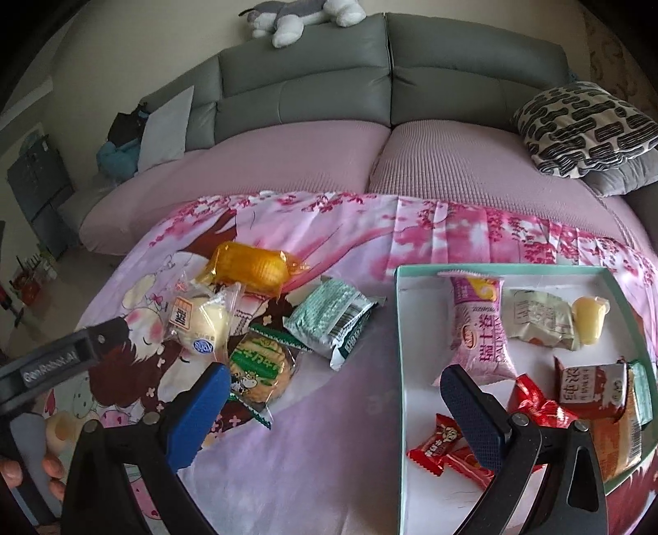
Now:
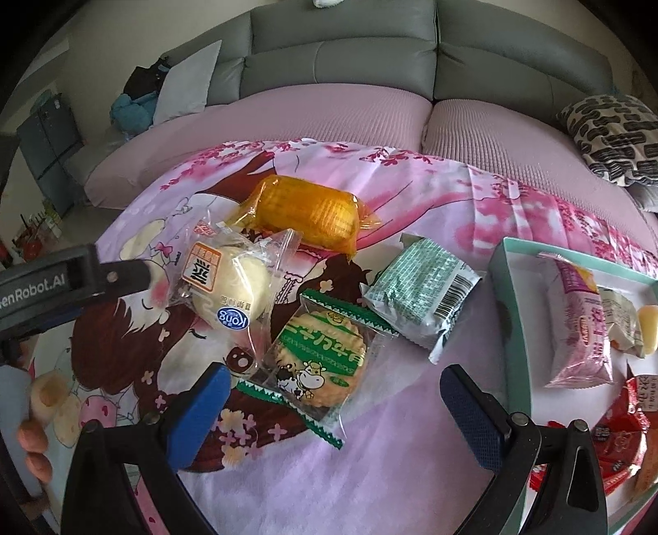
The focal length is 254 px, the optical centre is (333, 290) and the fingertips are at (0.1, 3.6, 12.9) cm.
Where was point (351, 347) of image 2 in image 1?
[275, 361]
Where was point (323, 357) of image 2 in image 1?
[257, 368]
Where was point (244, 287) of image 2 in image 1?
[209, 326]
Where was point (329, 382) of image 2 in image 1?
[260, 383]
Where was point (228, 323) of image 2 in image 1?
[200, 350]
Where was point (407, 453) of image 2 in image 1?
[320, 434]
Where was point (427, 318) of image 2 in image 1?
[322, 338]
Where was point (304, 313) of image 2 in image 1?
[247, 340]
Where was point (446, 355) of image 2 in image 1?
[348, 364]
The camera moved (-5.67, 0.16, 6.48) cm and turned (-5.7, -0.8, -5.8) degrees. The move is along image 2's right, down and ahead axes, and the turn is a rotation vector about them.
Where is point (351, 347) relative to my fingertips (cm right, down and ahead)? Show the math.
Match in image 1: (275, 361)
Lens distortion: small
Corrected for the turn = (275, 361) rotated by (5.7, 0.8, 5.8) degrees = (274, 328)
Shift in x = 274 − 351 = -77 px
Pixels from centre = 274 − 333 = -59 px
Depth = (focal length × move right − pixels from centre × move ahead) / shift = (254 × (-5.67) − (-59) × 6.48) / (-77) = (-1440.18 − (-382.32)) / (-77) = -1057.86 / (-77) = 13.7 cm
Right of the camera = (x − centre x) × depth / focal length = (351 − 333) × 13.7 / 254 = 1.0 cm
Down from the camera = (y − centre y) × depth / focal length = (347 − 290) × 13.7 / 254 = 3.1 cm
Offset = (right, down, depth) − fingertips = (1.0, 3.1, 13.7) − (0.1, 3.6, 12.9) = (0.9, -0.5, 0.8) cm
Is that point where the fingertips would close? maybe
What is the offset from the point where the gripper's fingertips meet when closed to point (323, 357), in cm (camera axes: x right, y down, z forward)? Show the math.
Match in image 1: (257, 368)
Lens distortion: too large to triangulate
Estimated depth ≈ 12.7 cm
Right of the camera = (x − centre x) × depth / focal length = (323 − 333) × 12.7 / 254 = -0.5 cm
Down from the camera = (y − centre y) × depth / focal length = (357 − 290) × 12.7 / 254 = 3.4 cm
Offset = (right, down, depth) − fingertips = (-0.5, 3.4, 12.7) − (0.1, 3.6, 12.9) = (-0.6, -0.2, -0.2) cm
Is that point where the fingertips would close? yes
